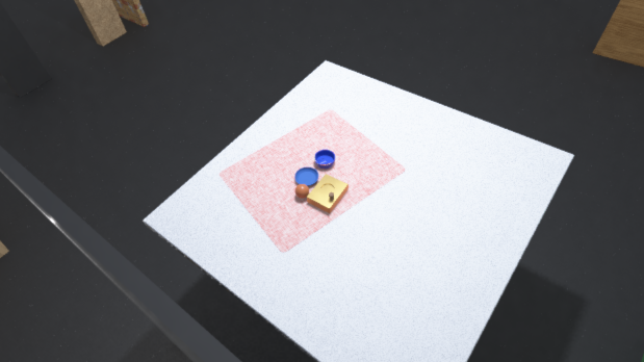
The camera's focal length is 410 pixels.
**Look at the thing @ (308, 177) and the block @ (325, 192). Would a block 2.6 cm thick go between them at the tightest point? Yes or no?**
No.

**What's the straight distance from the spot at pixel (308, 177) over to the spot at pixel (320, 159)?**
7.7 cm.

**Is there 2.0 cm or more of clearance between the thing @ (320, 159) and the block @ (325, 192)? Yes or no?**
Yes.

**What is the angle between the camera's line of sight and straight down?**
39°.

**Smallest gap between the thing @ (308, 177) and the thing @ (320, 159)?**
1.6 cm.

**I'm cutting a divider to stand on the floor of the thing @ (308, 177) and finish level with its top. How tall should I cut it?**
1.0 cm.

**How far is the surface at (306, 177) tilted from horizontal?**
1°.

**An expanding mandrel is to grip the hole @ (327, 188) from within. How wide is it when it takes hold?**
3.7 cm.

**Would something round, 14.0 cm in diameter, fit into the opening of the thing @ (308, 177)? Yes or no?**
No.

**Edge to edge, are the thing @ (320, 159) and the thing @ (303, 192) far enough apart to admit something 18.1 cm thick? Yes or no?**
No.

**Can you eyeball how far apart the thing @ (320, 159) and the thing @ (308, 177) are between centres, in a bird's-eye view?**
8.1 cm.

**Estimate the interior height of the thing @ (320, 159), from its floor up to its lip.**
2.0 cm.

